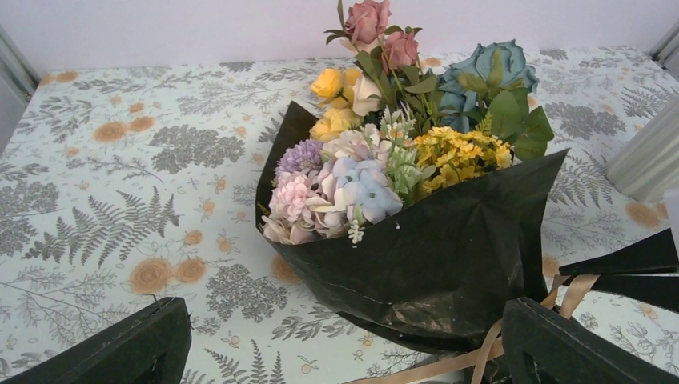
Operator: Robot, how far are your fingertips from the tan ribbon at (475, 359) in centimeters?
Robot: 26.2 centimetres.
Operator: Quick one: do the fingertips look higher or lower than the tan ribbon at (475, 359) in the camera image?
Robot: Higher.
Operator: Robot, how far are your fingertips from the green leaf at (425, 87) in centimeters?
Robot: 31.6 centimetres.
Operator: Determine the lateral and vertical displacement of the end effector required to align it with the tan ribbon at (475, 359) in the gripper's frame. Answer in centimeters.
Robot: Right: 11.4 centimetres, down: 18.9 centimetres.
